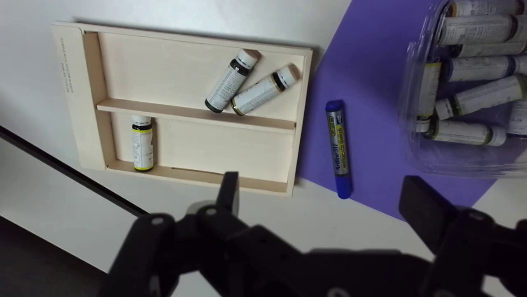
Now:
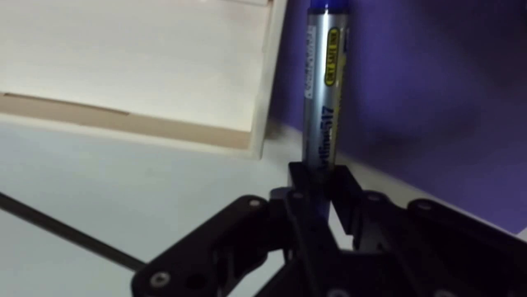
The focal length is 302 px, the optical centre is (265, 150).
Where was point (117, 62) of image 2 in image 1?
[225, 153]
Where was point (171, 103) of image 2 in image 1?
[248, 170]
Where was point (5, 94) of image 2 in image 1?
[172, 168]
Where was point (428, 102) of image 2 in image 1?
[374, 166]
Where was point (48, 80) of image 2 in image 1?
[192, 161]
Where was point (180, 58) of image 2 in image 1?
[253, 150]
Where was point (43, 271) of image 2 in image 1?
hidden
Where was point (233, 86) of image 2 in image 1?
[278, 161]
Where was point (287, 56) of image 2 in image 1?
[303, 148]
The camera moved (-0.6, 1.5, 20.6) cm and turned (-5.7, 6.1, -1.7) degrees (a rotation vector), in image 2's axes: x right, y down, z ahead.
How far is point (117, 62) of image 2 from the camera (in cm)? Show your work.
Match in image 1: (225, 153)
Lens distortion: small
Corrected for the turn = (225, 153) rotated by (5.7, -6.1, 1.7) degrees = (192, 121)
Disparity in x = 192 − 117 = 75 px
Pixels from centre = 192 − 265 = -73 px
Depth = (focal length × move right − pixels from centre × move ahead) / disparity = (302 × (-0.6) − (-73) × 20.6) / 75 = (-181.2 − (-1503.8)) / 75 = 1322.6 / 75 = 17.6 cm
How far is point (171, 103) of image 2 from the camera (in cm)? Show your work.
Match in image 1: (248, 170)
Lens distortion: small
Corrected for the turn = (248, 170) rotated by (5.7, -6.1, 1.7) degrees = (215, 139)
Disparity in x = 215 − 171 = 44 px
Pixels from centre = 215 − 265 = -50 px
Depth = (focal length × move right − pixels from centre × move ahead) / disparity = (302 × (-0.6) − (-50) × 20.6) / 44 = (-181.2 − (-1030)) / 44 = 848.8 / 44 = 19.3 cm
